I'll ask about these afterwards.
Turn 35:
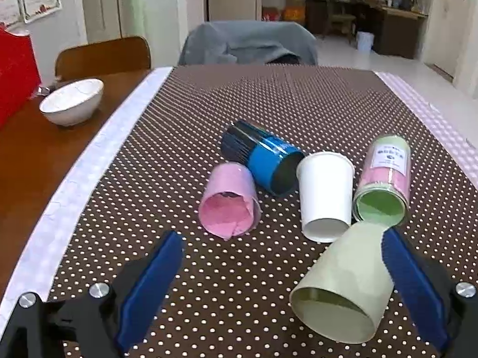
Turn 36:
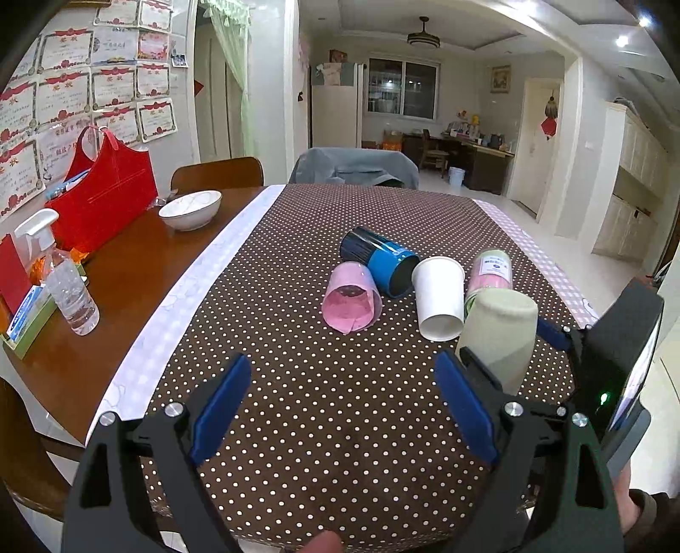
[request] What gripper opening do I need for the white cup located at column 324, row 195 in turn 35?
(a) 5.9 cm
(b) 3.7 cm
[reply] a
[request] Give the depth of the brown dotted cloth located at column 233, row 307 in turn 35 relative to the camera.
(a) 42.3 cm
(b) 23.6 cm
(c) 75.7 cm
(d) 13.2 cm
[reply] b
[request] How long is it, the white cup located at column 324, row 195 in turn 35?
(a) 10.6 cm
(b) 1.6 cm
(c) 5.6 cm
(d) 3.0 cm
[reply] a
